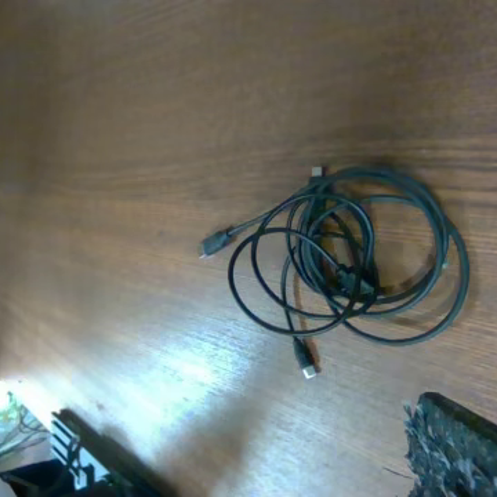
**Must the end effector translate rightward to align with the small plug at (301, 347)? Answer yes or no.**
Yes

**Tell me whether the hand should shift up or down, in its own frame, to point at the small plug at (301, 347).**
It's down in the gripper's frame.

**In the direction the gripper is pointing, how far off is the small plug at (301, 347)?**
0.20 metres ahead.

